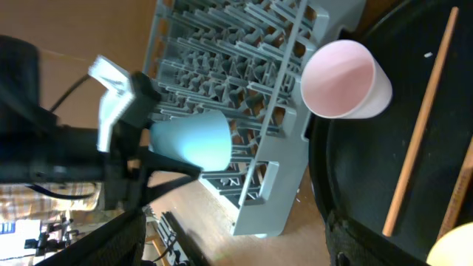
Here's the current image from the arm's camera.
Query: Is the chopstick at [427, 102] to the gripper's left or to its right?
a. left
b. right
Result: b
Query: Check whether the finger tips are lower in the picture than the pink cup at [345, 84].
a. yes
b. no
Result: a
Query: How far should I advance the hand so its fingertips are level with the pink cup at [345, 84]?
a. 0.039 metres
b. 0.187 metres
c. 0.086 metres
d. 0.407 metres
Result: b
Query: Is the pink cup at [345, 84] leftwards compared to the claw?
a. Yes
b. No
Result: b
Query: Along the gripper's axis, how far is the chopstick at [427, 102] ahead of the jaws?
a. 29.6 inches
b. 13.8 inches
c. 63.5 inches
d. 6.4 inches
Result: d
